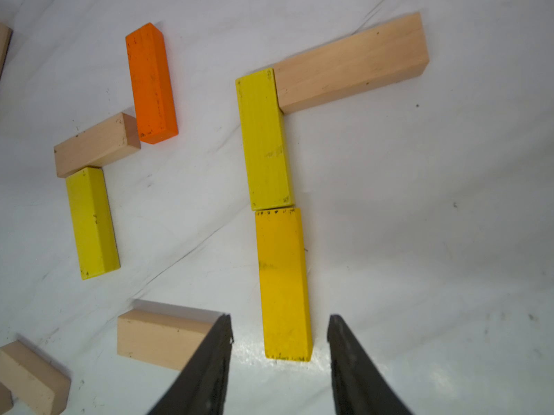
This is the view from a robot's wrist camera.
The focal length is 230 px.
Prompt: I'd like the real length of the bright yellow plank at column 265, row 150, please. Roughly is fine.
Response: approximately 9 cm

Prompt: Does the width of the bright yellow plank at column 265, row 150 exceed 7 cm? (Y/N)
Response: N

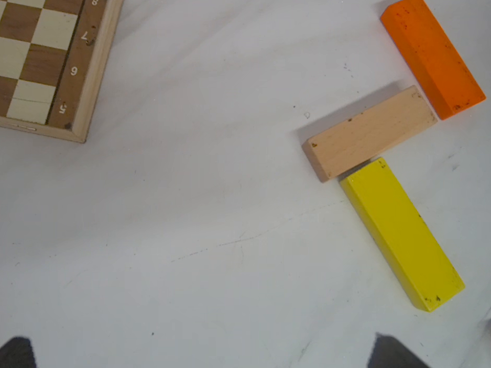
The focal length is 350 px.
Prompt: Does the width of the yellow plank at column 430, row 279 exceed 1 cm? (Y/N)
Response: Y

